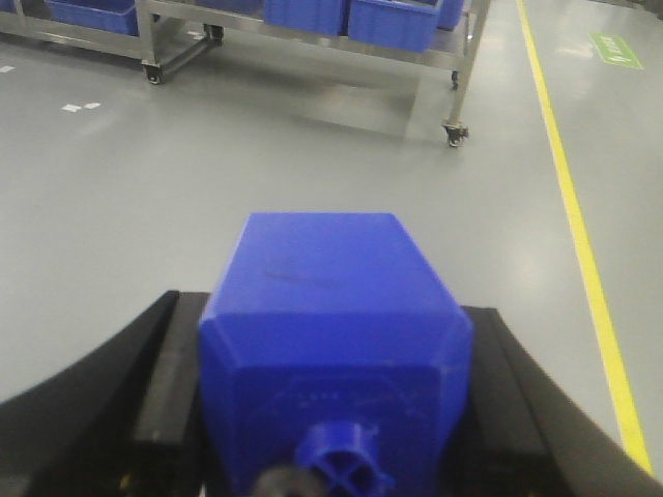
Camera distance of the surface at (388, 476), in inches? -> 3.2 inches, roughly.
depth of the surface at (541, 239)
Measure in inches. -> Estimated at 69.0 inches.
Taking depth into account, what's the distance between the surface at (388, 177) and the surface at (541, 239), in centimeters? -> Approximately 58.4 centimeters.
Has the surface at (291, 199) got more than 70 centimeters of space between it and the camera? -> yes
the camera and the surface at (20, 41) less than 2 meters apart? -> no
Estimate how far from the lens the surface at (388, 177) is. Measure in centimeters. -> Depth: 197.9 centimeters.
